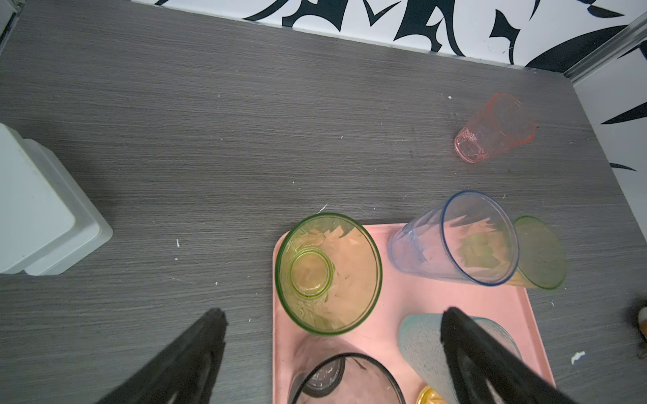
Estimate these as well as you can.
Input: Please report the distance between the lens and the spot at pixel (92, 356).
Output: 23 cm
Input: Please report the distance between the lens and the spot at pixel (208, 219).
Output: 30 cm
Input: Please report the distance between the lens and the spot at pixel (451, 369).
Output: 9 cm
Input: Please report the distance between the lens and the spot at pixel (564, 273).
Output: 28 cm
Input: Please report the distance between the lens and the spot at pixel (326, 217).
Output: 19 cm
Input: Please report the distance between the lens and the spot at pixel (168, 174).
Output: 30 cm
